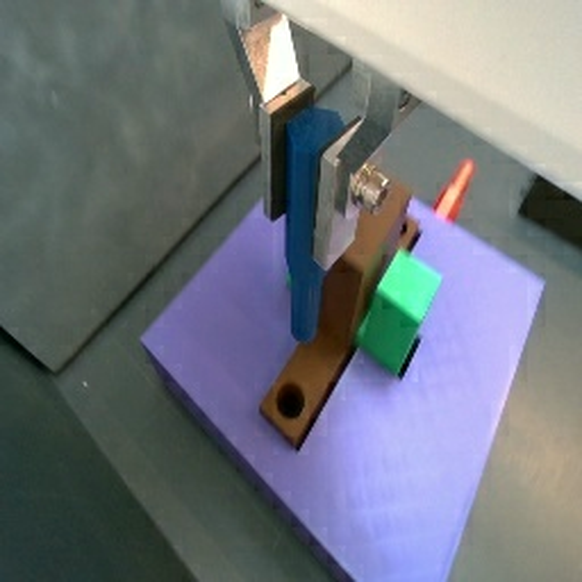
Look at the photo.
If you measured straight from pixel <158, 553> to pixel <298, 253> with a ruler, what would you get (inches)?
Just about 7.5 in.

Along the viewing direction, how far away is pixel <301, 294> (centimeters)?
I'd estimate 17.2 cm.

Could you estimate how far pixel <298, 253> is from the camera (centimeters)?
Estimated at 15.1 cm.

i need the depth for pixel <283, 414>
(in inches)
Looks like 9.7 in.

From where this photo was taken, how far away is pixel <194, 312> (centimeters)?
27.7 cm or so.

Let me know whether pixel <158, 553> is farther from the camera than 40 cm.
No

